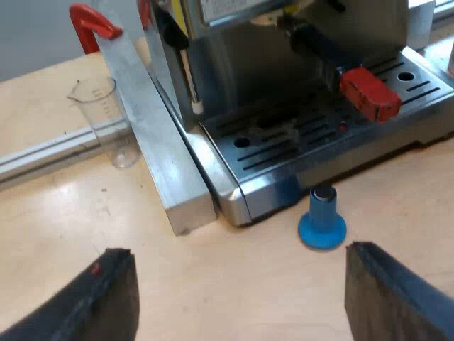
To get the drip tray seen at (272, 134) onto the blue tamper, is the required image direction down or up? Down
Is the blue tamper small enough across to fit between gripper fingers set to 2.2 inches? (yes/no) Yes
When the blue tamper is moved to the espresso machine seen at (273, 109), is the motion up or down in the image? Up
